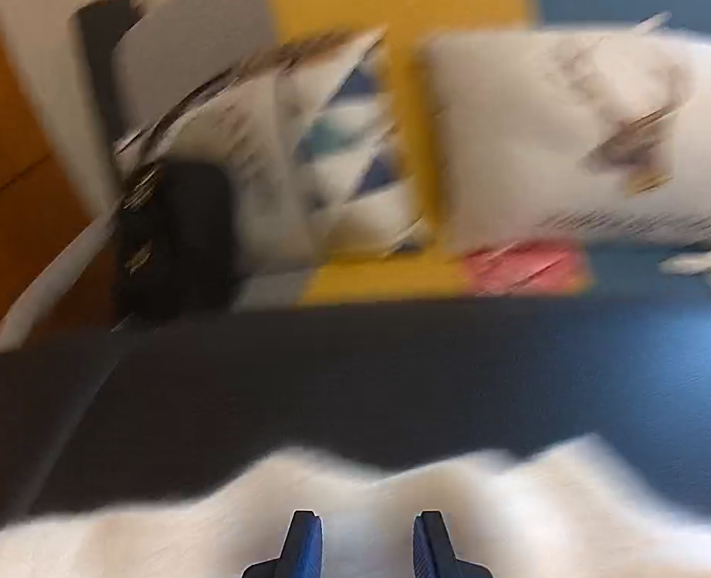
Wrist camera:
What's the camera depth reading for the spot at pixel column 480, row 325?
21.3 cm
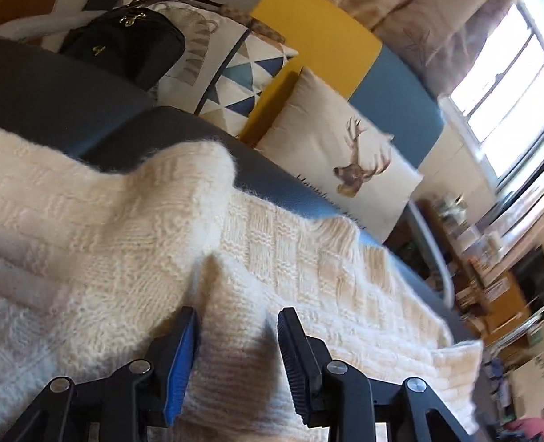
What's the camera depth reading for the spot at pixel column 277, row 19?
61.0 cm
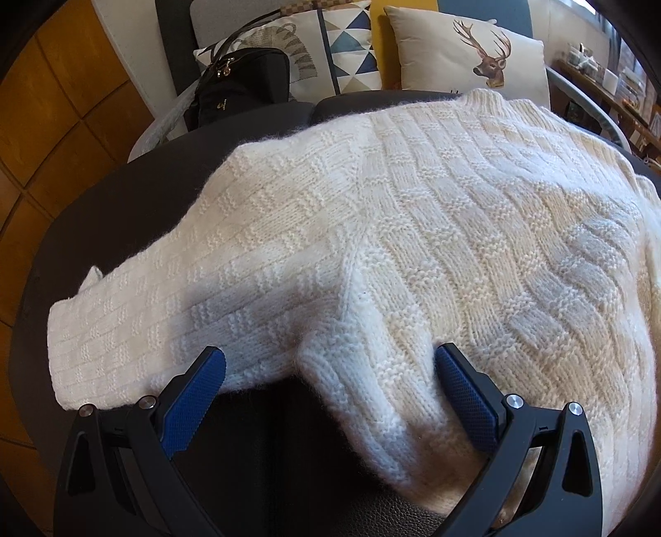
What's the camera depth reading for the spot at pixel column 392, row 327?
10.4 cm
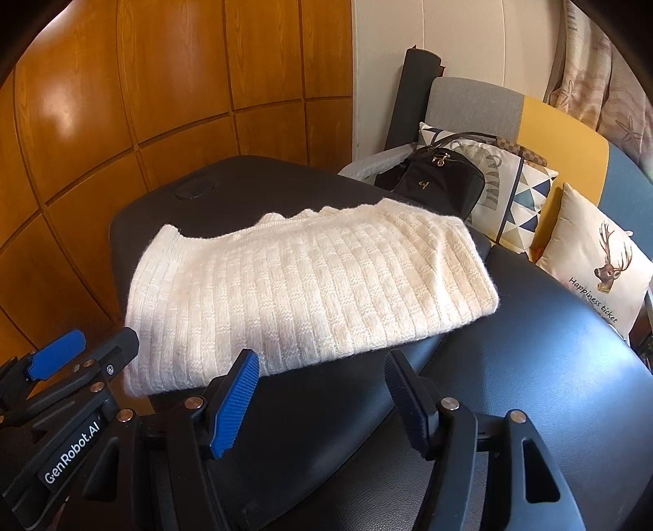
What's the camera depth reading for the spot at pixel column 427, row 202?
67.7 cm
